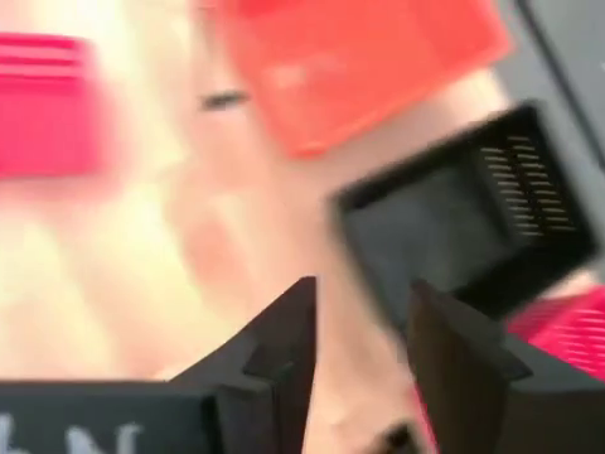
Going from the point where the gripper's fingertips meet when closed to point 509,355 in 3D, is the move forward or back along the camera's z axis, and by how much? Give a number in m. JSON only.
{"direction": "back", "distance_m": 0.045}

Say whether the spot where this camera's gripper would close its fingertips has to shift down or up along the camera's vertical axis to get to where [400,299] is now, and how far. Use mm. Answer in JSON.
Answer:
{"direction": "down", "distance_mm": 54}

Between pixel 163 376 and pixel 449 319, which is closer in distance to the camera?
pixel 449 319

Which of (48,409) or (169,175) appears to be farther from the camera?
(169,175)

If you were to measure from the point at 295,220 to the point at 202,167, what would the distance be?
110 mm

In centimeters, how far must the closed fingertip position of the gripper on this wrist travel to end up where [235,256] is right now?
32.6

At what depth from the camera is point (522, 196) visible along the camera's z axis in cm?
42.4

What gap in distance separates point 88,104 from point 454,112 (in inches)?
15.98

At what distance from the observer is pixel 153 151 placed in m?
0.410

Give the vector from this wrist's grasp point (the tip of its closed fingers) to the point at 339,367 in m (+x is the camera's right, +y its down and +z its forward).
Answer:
(0.024, 0.134, 0.334)

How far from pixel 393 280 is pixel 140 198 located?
10.36 inches

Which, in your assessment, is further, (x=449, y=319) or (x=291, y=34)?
(x=291, y=34)

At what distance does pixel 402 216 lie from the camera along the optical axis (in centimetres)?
42.1

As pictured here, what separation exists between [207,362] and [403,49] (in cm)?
46.8

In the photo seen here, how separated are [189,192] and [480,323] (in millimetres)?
375

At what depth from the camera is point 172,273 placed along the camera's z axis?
1.332 ft

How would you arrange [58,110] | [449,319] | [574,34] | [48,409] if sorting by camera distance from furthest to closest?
[574,34], [58,110], [449,319], [48,409]

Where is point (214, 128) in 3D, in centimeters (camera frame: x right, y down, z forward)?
(-9.0, -10.2, 42.8)

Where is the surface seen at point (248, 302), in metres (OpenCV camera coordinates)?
(-0.054, 0.077, 0.423)

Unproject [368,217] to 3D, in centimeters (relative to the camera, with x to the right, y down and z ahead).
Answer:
(6.8, -1.0, 41.4)

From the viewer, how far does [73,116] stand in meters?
0.383

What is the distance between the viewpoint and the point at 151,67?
1.365 feet

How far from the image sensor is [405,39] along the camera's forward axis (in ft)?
1.500

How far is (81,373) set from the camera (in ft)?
1.243

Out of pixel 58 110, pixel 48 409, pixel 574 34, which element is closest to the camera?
pixel 48 409

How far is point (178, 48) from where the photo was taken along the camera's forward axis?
0.424 meters

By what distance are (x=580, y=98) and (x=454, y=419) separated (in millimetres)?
1775
